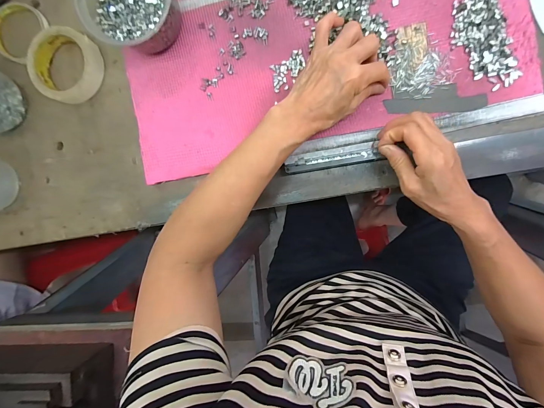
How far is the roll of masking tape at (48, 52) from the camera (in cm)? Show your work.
Opposite edges: (65, 26), (65, 104)
Actual size ≈ 11.0 cm
Apparent size = 104 − 26 = 78 px
Focal length ≈ 270 px
Depth = focal length × actual size ÷ apparent size = 270 × 11.0 ÷ 78 = 38.1 cm
